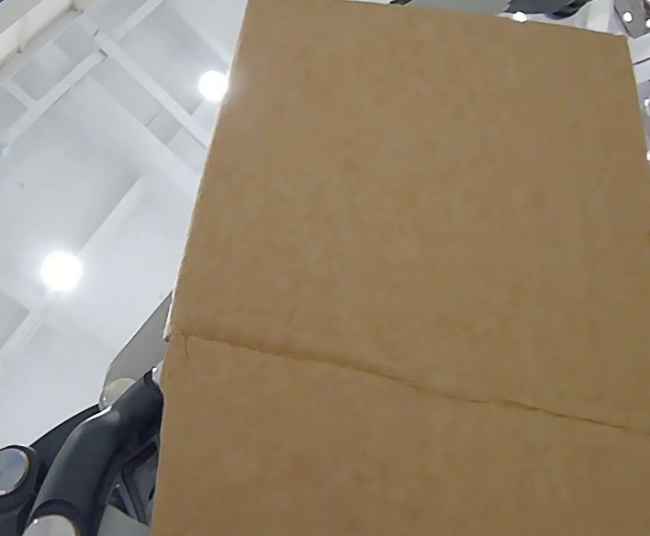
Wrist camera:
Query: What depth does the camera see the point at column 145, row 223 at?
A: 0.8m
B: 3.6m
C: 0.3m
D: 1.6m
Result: B
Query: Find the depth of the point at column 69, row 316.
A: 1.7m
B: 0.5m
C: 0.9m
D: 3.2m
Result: D
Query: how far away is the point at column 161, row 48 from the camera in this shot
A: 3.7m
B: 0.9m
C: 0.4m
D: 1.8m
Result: A
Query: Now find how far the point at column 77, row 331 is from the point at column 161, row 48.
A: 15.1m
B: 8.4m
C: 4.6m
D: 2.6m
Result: D
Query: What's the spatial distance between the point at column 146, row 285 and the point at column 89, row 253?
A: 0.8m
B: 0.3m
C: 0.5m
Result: C
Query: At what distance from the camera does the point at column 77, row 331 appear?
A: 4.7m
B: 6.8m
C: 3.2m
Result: C
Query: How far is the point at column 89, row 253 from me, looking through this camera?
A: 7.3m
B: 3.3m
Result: B
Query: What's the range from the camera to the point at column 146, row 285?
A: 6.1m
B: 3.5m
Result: B
